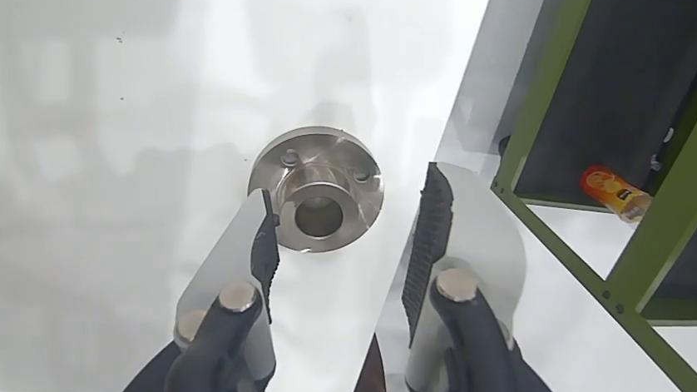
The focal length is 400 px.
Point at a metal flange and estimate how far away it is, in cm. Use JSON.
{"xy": [315, 199], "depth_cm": 15.3}
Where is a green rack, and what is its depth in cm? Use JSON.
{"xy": [667, 107], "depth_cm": 70.9}
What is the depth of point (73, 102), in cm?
14.0
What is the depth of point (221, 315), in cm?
8.4
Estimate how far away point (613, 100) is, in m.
0.687
